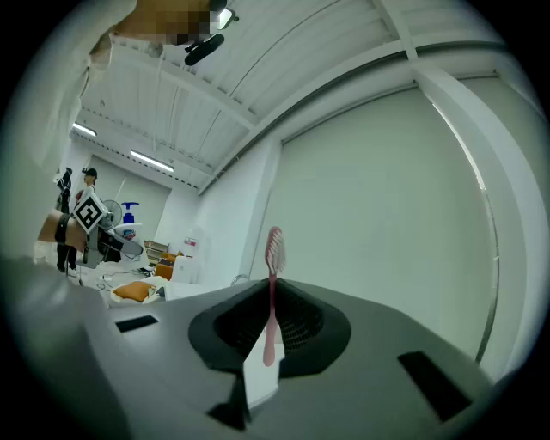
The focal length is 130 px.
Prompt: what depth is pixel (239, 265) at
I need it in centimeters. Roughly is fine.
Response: Roughly 101 cm from the viewpoint.

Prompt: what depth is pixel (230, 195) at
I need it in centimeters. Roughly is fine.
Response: Roughly 171 cm from the viewpoint.

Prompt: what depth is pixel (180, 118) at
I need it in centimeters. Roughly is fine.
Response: Roughly 147 cm from the viewpoint.

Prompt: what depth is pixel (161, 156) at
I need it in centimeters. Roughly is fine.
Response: Roughly 242 cm from the viewpoint.

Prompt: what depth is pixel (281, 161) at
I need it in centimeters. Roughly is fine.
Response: Roughly 137 cm from the viewpoint.

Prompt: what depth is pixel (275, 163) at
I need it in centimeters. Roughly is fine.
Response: Roughly 137 cm from the viewpoint.

